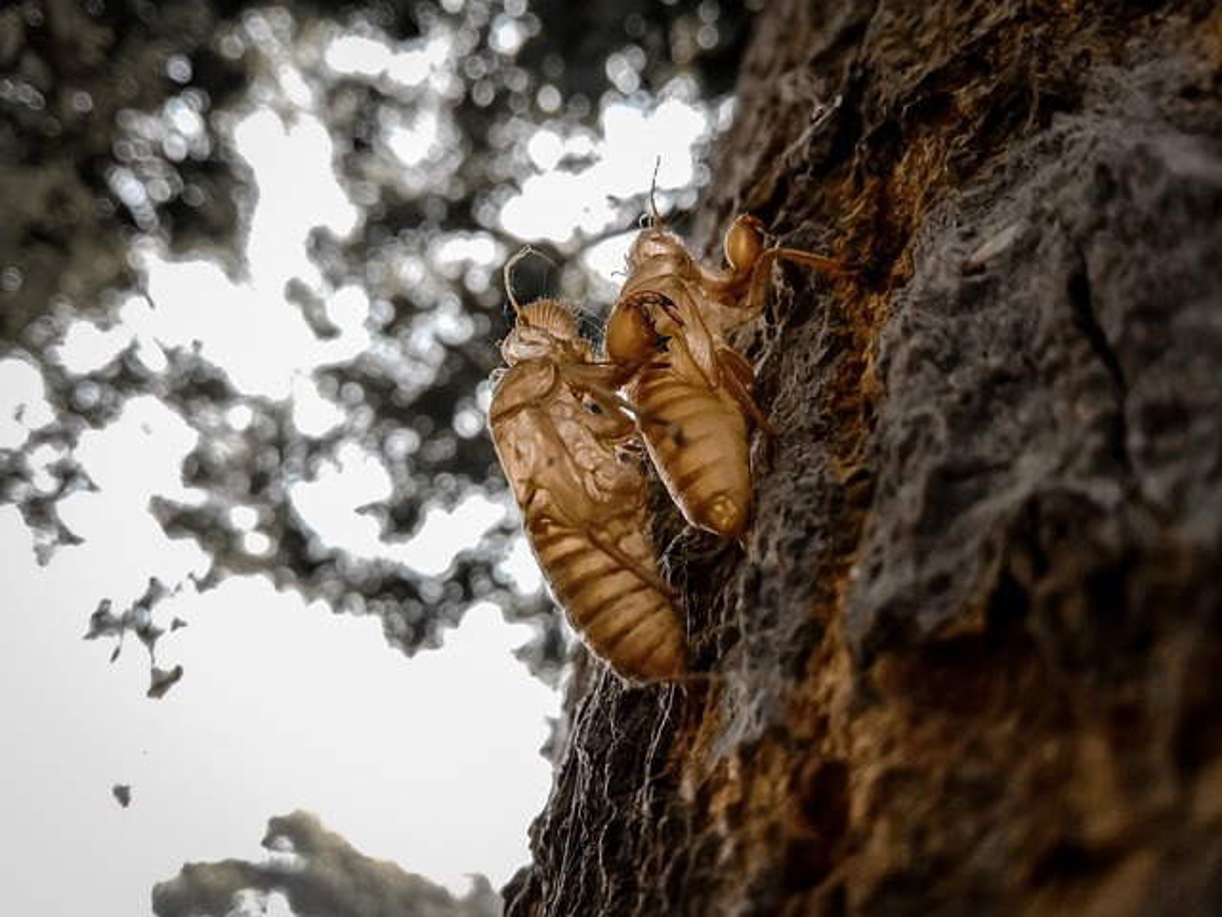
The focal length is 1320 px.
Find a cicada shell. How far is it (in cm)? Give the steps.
Location: (581, 490)
Opposite edges: (508, 264), (642, 681)
Size in the image = √((642 - 508)² + (681 - 264)²) = 438 px
Actual size ≈ 3.3 cm
Distance = focal length × actual size / size in the image = 1320 × 3.3 / 438 = 9.9 cm
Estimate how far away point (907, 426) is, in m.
0.077
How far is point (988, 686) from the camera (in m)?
0.067
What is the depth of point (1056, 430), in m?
0.070
